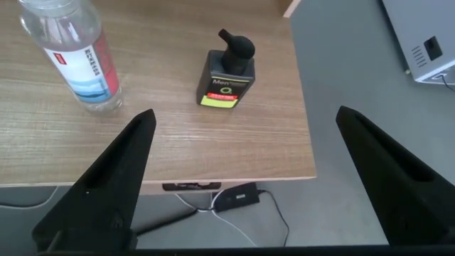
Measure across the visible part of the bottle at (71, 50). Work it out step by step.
True span ~ 5.5 cm
Edge pixels: (54, 64), (102, 28)
Apparent span = sqrt((102 - 54)**2 + (64 - 28)**2) = 60 px
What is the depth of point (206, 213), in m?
1.060
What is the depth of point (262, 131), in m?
0.394
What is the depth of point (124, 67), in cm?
36.1
